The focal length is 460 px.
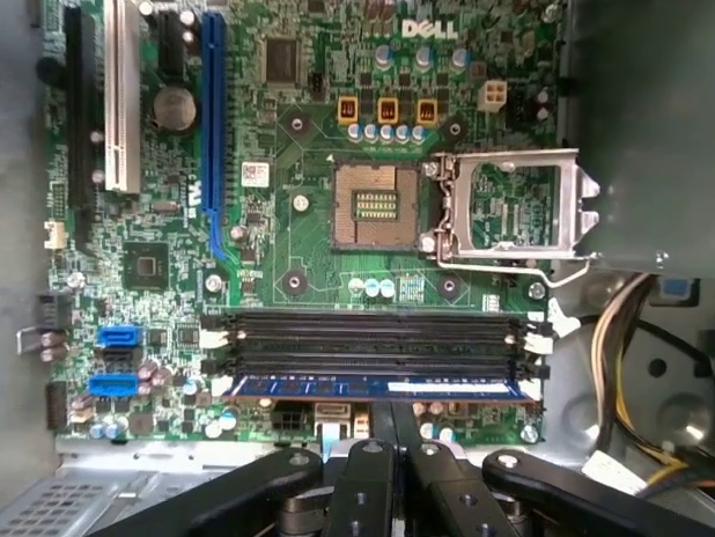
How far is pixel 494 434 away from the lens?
0.750ft

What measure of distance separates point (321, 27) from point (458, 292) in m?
0.143

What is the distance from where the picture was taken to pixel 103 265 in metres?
0.221

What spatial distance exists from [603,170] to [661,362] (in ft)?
0.376

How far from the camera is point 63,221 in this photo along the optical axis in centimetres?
21.9

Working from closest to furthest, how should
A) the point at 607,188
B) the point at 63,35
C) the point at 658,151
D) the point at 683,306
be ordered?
the point at 658,151 < the point at 607,188 < the point at 63,35 < the point at 683,306

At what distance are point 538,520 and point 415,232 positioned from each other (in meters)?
0.141

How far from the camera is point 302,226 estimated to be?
0.221 meters

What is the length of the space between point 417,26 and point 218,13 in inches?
3.62

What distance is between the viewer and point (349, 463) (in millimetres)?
105

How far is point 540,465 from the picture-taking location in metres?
0.105

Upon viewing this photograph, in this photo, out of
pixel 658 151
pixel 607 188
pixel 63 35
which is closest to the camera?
pixel 658 151

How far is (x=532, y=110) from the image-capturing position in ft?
0.714

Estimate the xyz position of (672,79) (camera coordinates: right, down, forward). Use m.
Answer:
(0.107, -0.064, 0.154)

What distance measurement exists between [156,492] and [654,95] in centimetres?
27.0

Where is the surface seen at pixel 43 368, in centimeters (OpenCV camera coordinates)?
(-15.2, 4.9, 21.9)

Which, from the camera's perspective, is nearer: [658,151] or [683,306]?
[658,151]

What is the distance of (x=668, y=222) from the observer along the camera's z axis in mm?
154

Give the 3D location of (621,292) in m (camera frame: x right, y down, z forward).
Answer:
(0.125, 0.011, 0.214)

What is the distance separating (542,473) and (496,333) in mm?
123

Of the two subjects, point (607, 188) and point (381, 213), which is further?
point (381, 213)

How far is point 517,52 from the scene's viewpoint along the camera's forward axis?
21.8 cm
